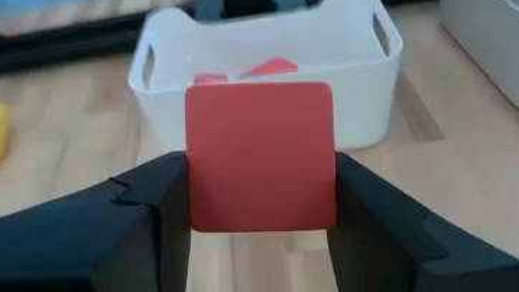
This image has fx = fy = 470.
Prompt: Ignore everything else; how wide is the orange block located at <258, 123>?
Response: For the orange block located at <258, 123>, the width is 29 mm.

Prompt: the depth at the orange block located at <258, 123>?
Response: The camera is separated from the orange block located at <258, 123> by 93 mm.

